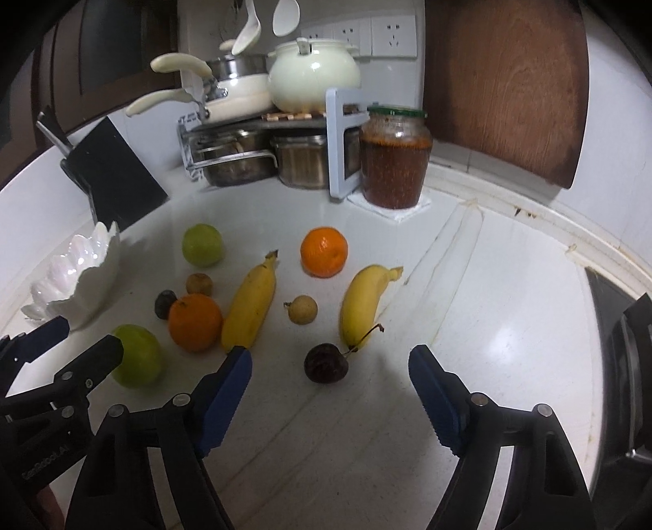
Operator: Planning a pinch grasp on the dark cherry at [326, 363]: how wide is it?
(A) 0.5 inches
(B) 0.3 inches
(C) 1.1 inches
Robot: (C) 1.1 inches
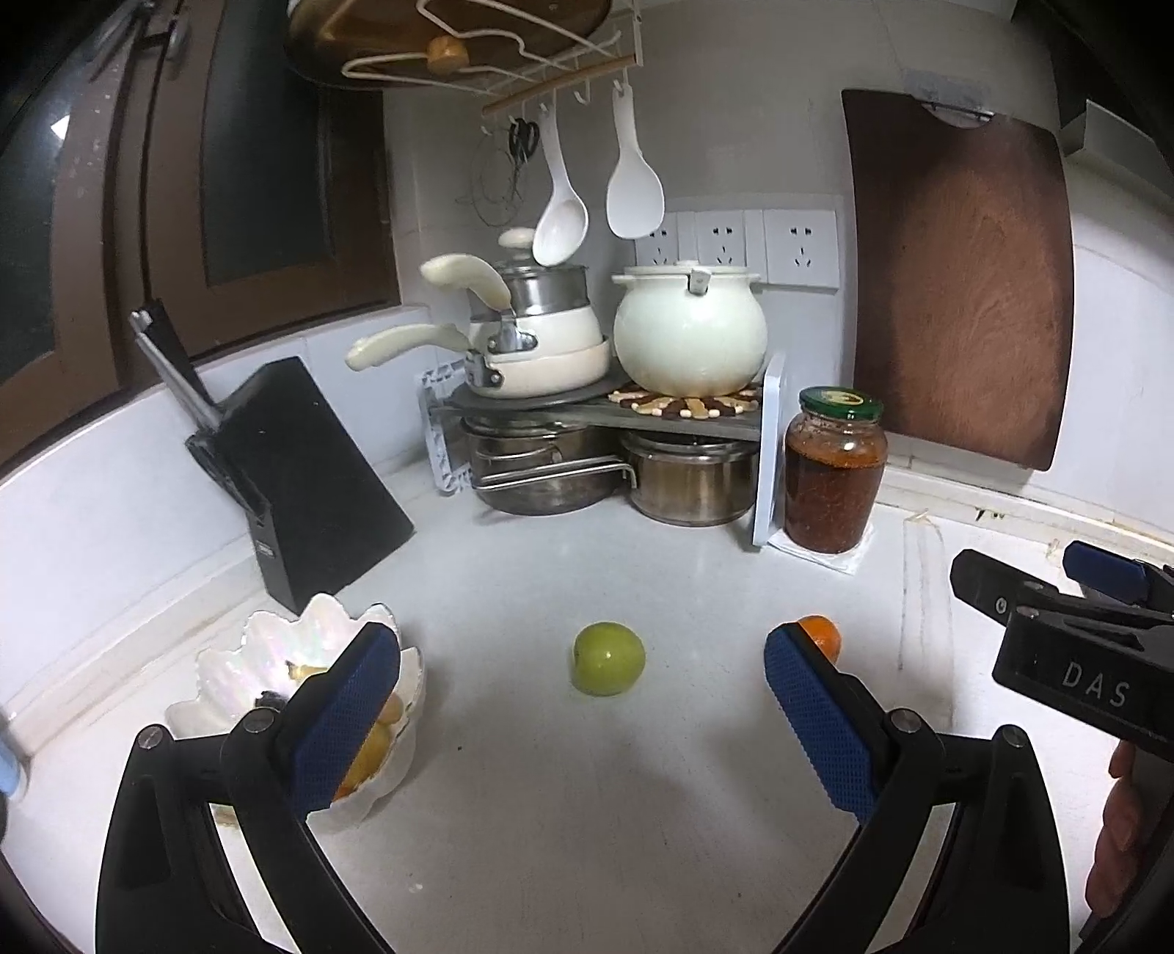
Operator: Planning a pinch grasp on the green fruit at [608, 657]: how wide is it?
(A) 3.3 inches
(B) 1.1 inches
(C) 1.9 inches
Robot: (C) 1.9 inches
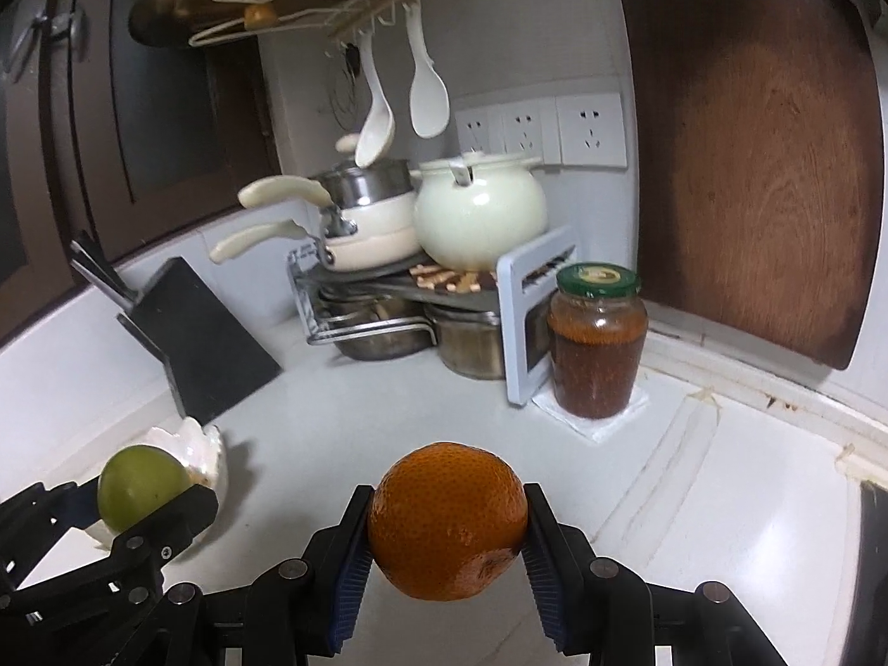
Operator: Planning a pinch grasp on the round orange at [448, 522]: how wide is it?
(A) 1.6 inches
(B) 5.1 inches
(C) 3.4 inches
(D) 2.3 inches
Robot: (A) 1.6 inches
